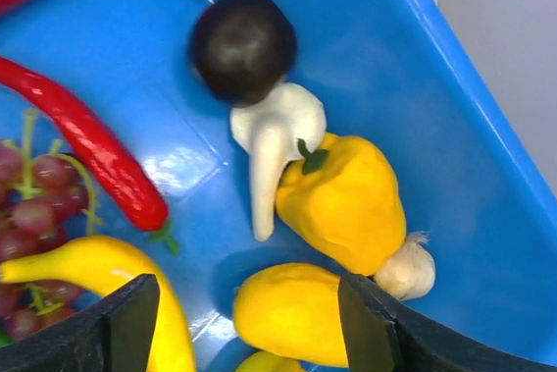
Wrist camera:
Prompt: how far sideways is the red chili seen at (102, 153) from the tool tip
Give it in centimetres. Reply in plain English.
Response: The side-to-side move that centers the gripper on the red chili seen at (102, 153) is 8.5 cm to the left.

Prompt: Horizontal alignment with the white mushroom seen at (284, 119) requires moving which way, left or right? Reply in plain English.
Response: In this image, the white mushroom seen at (284, 119) sits on the gripper's right.

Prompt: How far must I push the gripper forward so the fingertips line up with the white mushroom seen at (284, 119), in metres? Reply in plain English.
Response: Looking down the gripper's axis, the fingertips are behind the white mushroom seen at (284, 119) by 0.140 m.

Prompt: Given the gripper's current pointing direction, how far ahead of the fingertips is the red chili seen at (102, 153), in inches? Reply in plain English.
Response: Looking down the gripper's axis, the fingertips are behind the red chili seen at (102, 153) by 4.1 in.

